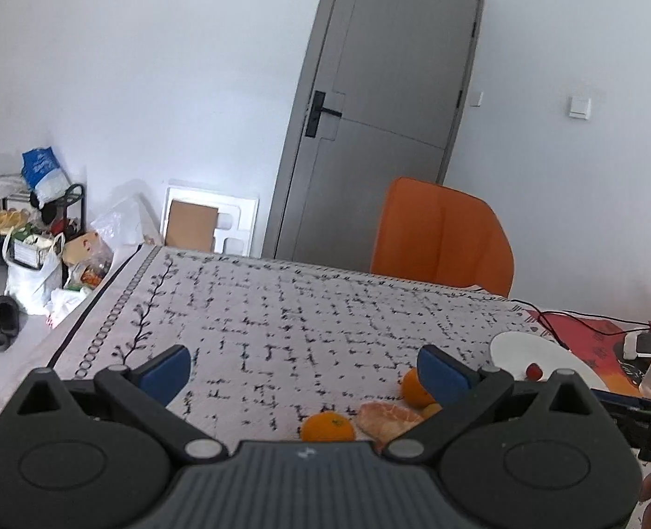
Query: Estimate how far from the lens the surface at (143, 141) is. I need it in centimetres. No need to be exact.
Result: The depth is 147 cm.
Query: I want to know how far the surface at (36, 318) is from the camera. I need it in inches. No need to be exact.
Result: That's 46 in.
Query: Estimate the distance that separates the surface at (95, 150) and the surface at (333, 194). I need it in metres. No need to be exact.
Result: About 1.29 m apart.
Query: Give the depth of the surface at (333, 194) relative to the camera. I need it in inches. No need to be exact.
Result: Approximately 69 in.
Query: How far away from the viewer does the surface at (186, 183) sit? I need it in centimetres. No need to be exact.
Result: Roughly 160 cm.
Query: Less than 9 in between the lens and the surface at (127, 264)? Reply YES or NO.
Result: NO.
